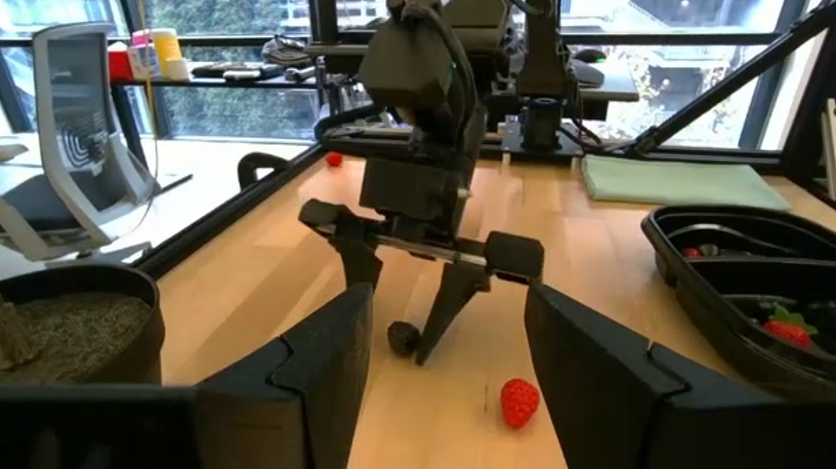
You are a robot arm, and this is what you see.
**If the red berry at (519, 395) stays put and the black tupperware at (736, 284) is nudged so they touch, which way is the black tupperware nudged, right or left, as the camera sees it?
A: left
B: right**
A

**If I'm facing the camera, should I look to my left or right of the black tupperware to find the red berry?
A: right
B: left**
A

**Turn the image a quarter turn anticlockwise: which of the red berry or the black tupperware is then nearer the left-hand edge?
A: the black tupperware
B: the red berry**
A

